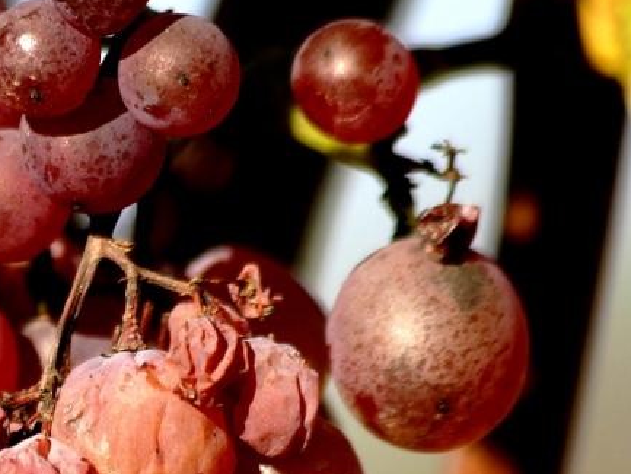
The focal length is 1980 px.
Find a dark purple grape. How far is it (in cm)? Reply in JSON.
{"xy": [429, 346], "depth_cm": 14.6}
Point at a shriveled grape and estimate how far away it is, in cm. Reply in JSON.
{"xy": [144, 452], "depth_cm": 13.6}
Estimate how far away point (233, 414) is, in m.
0.141
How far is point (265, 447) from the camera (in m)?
0.141
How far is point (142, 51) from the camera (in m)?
0.139
